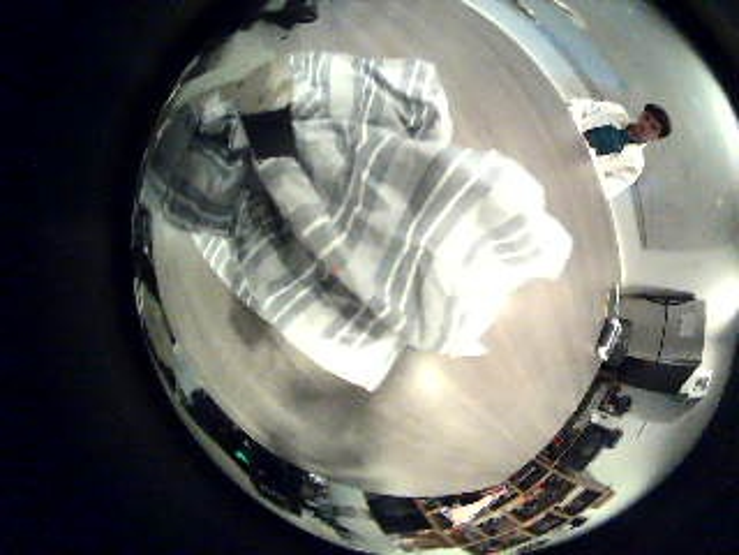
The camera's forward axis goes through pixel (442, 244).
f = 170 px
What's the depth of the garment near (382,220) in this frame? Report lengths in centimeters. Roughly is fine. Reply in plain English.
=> Looks like 11 cm.
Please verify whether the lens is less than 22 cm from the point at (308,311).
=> yes
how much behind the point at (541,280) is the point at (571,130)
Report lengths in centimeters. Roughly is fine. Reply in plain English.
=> The point at (571,130) is 17 cm farther back.
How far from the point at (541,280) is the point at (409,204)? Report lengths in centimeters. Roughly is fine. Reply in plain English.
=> Straight line: 28 cm.
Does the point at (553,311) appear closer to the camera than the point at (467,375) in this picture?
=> no
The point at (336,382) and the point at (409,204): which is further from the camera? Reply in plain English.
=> The point at (336,382) is further away.
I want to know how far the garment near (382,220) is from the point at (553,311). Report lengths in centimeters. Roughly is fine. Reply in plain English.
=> Estimated: 36 cm.
